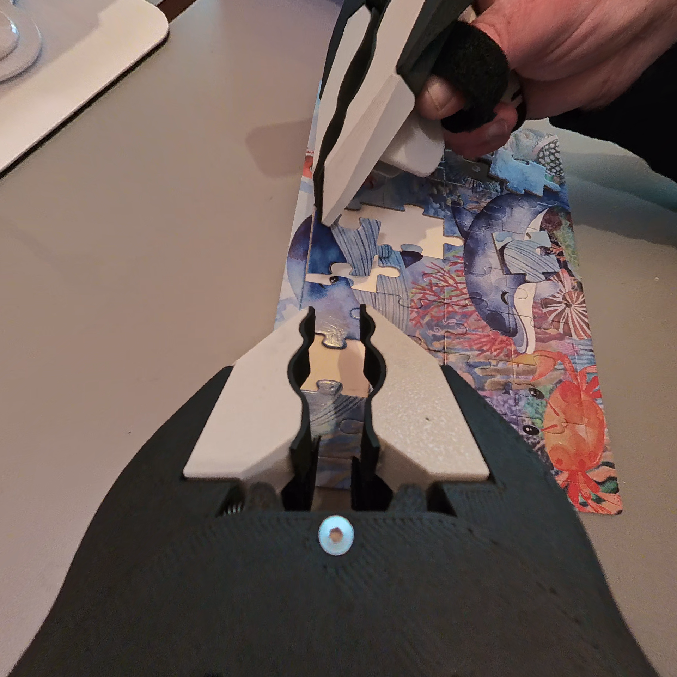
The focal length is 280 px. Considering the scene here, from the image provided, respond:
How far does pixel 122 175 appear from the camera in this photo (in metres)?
0.185

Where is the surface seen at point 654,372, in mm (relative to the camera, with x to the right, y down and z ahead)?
(220, 24, 198)

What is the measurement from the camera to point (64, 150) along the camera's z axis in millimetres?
185

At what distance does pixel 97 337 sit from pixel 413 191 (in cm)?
22.6

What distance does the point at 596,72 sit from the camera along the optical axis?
0.154m

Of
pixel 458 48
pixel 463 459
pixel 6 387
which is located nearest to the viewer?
pixel 463 459

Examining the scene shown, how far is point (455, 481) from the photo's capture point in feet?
0.203

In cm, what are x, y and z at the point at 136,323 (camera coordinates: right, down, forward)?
(-11.4, -0.8, 16.0)

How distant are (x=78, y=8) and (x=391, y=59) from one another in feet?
0.919

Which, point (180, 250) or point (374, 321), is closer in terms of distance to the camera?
point (374, 321)

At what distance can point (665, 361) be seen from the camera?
20.2cm

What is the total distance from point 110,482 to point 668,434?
1.080 feet

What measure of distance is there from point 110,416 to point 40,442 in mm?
31

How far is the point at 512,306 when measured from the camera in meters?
0.197

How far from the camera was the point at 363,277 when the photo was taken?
7.41 inches

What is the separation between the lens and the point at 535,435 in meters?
0.172

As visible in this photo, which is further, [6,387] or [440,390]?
[6,387]

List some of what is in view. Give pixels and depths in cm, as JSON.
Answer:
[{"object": "white mat", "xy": [92, 73], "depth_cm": 20.1}, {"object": "grey counter", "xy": [165, 256], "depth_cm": 17.4}, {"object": "orange crab", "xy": [571, 421], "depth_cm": 17.9}]
